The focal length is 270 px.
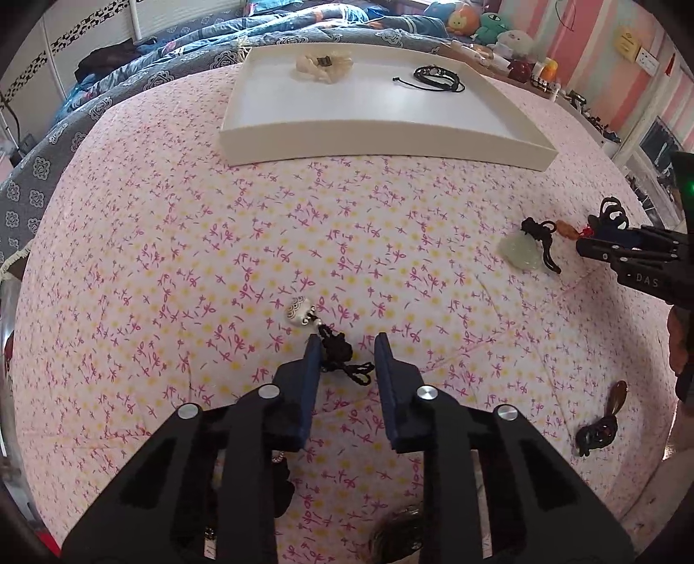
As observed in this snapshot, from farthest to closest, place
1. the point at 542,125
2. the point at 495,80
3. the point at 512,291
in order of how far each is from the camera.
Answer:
1. the point at 495,80
2. the point at 542,125
3. the point at 512,291

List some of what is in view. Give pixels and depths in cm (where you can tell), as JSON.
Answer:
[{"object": "white tray", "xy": [382, 152], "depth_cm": 19.4}, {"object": "black bracelet", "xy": [436, 77]}, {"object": "brown pendant", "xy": [616, 395]}, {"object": "white patterned bead pendant", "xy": [299, 310], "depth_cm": 13.7}]

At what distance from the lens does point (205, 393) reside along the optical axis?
4.40 inches

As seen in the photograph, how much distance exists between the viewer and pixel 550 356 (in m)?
0.137

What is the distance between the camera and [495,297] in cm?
15.2

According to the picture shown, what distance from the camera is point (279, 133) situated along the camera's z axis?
162mm

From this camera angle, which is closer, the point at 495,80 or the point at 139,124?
the point at 139,124

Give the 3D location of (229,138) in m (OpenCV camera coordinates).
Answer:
(-0.081, -0.095, 0.154)

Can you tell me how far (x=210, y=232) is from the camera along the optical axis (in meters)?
0.152

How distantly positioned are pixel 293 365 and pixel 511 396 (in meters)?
0.126

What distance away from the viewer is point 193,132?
199mm

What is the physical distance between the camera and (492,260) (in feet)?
0.540

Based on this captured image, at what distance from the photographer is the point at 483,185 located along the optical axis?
0.200m

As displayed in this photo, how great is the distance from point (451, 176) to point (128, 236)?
0.255 meters

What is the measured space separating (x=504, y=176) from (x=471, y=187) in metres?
0.056

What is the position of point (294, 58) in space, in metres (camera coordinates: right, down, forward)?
(-0.072, -0.300, 0.273)

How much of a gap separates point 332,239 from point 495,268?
11.1 cm
